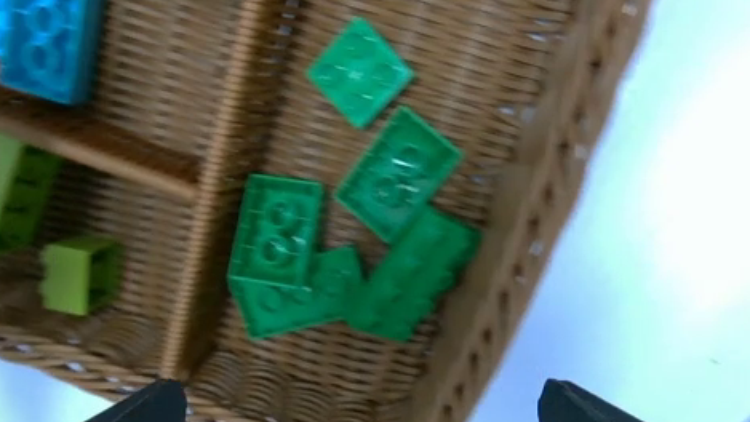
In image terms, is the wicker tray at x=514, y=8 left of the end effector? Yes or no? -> No
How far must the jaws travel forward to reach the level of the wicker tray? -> Approx. 17.3 cm
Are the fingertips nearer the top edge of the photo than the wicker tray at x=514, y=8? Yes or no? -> No
